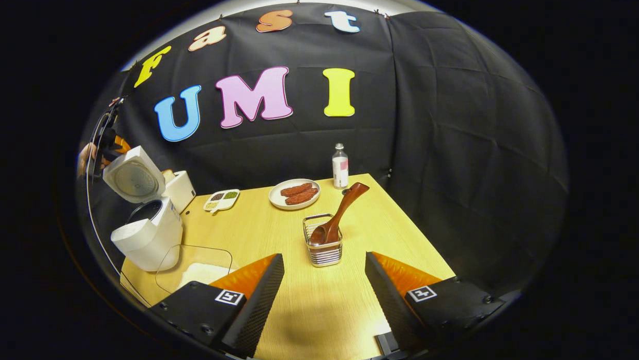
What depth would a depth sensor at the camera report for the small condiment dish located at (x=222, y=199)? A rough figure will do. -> around 636 millimetres
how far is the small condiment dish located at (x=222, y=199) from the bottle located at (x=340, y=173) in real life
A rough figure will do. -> around 525 millimetres
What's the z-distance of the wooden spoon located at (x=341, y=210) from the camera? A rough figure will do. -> around 313 millimetres
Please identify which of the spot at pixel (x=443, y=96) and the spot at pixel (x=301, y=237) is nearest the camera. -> the spot at pixel (x=301, y=237)
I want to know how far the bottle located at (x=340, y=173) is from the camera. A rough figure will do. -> around 635 millimetres
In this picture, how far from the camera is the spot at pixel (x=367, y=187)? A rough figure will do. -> around 311 millimetres
